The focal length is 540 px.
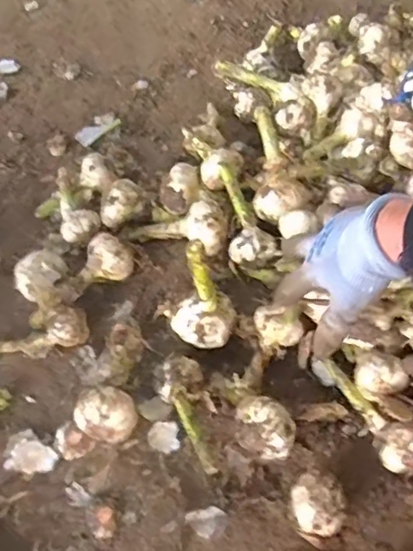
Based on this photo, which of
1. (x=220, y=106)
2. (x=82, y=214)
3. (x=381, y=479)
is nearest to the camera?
(x=381, y=479)

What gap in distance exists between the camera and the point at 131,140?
775 mm

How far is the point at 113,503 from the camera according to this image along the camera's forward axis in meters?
0.523

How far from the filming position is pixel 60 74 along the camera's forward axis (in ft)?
2.856

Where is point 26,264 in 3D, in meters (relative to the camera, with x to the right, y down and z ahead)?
(-0.202, -0.015, 0.616)

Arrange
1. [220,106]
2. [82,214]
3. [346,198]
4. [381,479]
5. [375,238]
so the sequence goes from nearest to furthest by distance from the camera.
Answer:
[375,238] < [381,479] < [346,198] < [82,214] < [220,106]

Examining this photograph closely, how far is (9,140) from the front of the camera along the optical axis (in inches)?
31.31

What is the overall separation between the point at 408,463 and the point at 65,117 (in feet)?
2.142

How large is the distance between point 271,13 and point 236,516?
82.3 centimetres

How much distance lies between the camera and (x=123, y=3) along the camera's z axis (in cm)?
97.8

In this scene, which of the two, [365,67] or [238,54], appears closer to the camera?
[365,67]

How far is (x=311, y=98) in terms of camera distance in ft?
2.147

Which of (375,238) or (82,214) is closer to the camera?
(375,238)

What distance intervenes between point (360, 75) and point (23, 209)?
47.7 cm

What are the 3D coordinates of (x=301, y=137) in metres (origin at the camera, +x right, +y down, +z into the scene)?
(0.121, -0.176, 0.667)

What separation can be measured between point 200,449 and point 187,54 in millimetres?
662

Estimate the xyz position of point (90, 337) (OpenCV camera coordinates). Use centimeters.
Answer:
(-12.8, 6.7, 61.0)

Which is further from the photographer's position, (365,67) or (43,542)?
(365,67)

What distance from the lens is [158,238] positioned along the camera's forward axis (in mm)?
653

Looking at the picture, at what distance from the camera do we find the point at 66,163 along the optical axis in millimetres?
763

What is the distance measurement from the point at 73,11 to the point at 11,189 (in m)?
0.425

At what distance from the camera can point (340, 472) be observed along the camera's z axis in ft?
1.717

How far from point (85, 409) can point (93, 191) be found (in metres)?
0.286
